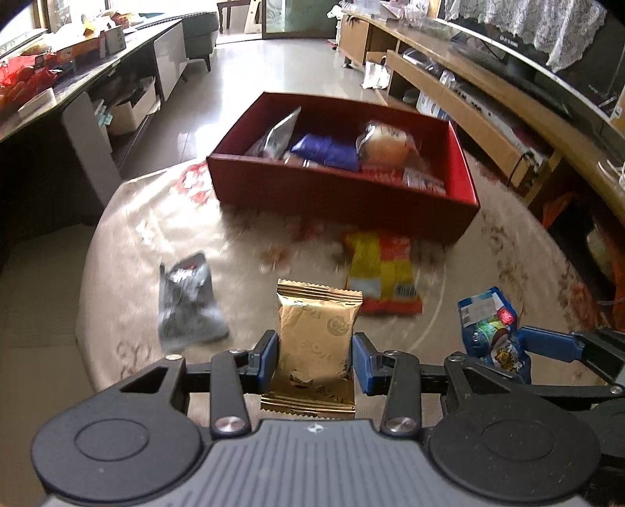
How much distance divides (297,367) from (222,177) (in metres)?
0.222

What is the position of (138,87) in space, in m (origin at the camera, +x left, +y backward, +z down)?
(0.588, -0.690, -0.614)

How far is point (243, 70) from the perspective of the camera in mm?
1348

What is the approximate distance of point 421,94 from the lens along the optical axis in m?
0.797

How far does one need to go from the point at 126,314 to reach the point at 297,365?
200mm

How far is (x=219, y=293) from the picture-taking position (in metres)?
0.260

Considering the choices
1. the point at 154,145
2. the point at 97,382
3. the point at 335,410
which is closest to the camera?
the point at 335,410

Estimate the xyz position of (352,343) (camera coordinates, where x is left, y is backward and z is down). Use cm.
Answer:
(-1.9, -14.4, 3.7)

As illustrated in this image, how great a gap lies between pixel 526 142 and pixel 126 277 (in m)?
0.664

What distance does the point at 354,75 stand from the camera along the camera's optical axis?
1.366 meters

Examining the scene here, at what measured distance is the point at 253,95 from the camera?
44.09 inches

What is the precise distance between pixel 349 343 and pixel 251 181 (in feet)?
0.673

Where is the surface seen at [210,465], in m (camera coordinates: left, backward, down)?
(0.020, -0.045, 0.038)

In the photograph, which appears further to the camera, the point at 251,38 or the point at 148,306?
the point at 251,38

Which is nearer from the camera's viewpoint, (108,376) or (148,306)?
(108,376)

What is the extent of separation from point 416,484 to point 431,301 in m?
0.248

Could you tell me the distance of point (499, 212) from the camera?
34.7 centimetres

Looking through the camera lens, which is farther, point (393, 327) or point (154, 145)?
point (154, 145)

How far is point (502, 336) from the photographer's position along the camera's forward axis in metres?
0.152

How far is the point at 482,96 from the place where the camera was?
0.512 metres

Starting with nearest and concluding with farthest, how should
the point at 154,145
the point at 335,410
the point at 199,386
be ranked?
the point at 199,386 < the point at 335,410 < the point at 154,145

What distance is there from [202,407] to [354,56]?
1.576 metres

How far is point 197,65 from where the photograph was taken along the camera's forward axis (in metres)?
1.439
